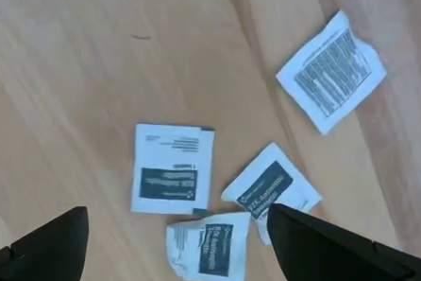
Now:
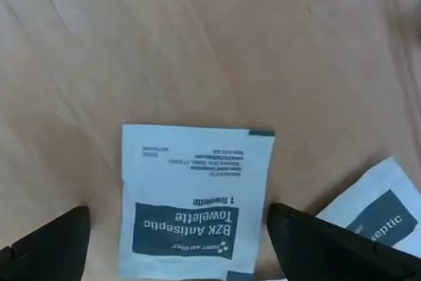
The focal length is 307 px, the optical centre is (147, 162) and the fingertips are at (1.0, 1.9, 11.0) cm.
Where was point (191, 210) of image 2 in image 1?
[172, 171]
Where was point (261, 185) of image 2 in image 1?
[209, 158]
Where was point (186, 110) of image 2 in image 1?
[168, 116]
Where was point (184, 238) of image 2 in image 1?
[168, 188]
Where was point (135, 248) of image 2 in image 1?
[141, 194]
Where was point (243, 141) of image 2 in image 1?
[198, 133]
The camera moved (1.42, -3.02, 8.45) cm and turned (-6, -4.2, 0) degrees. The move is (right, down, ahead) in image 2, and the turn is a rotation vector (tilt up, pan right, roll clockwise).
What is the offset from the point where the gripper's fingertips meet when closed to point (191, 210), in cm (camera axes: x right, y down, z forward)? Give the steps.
In image 1: (172, 171)
Lens distortion: small
With the camera's turn undone = (172, 171) rotated by (6, 4.2, 0) degrees = (195, 139)
Disparity in y = 139 - 210 = -71 px
Pixels from centre = 139 - 162 = -23 px
Depth = (focal length · move down - pixels from centre · move ahead) / disparity = (307 · (-3.02) - (-23) · 8.45) / (-71) = (-927.14 - (-194.35)) / (-71) = -732.79 / (-71) = 10.3 cm
Right of the camera = (x - centre x) · depth / focal length = (191 - 147) · 10.3 / 307 = 1.5 cm
Down from the camera = (y - centre y) · depth / focal length = (210 - 162) · 10.3 / 307 = 1.6 cm
From the fingertips = (right, down, depth) - fingertips = (1.5, 1.6, 10.3) - (1.0, 1.9, 11.0) = (0.5, -0.3, -0.7) cm
Between the fingers? yes
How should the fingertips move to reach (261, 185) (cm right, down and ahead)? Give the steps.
In image 1: (209, 158)
Lens distortion: small
With the camera's turn undone = (209, 158) rotated by (6, 4.2, 0) degrees = (233, 125)
Disparity in y = 125 - 185 = -60 px
Pixels from centre = 125 - 162 = -37 px
Depth = (focal length · move down - pixels from centre · move ahead) / disparity = (307 · (-3.02) - (-37) · 8.45) / (-60) = (-927.14 - (-312.65)) / (-60) = -614.49 / (-60) = 10.2 cm
Right of the camera = (x - centre x) · depth / focal length = (261 - 147) · 10.2 / 307 = 3.8 cm
Down from the camera = (y - centre y) · depth / focal length = (185 - 162) · 10.2 / 307 = 0.8 cm
From the fingertips = (right, down, depth) - fingertips = (3.8, 0.8, 10.2) - (1.0, 1.9, 11.0) = (2.8, -1.1, -0.8) cm
Between the fingers? maybe
